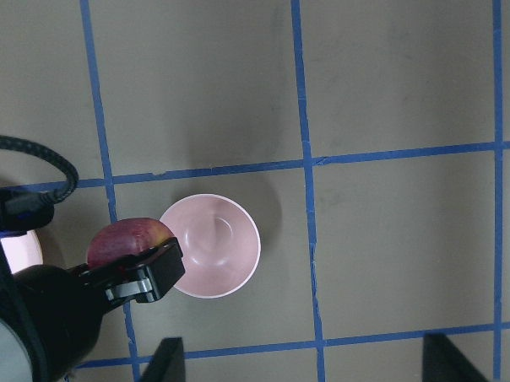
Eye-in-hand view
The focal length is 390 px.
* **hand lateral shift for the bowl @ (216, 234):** 8.4cm to the left
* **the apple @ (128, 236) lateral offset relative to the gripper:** 12.2cm to the left
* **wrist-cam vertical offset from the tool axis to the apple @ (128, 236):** 1.8cm up
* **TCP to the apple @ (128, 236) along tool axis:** 14.0cm
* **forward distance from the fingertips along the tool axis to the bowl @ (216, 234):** 32.8cm
